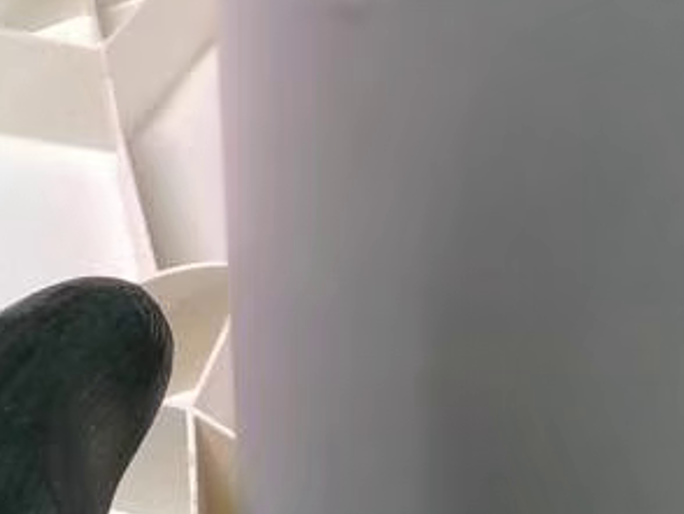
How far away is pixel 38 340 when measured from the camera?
3.02 inches

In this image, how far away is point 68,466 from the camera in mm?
72

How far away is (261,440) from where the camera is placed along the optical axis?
6.8 cm

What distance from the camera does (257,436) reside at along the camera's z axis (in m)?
0.07

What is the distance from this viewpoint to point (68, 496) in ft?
0.23

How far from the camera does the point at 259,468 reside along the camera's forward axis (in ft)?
0.23

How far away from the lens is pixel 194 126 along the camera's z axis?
0.26m

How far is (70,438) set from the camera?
0.239 feet

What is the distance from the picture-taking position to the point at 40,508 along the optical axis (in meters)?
0.07

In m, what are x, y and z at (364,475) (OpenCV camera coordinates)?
(0.001, 0.014, 0.060)
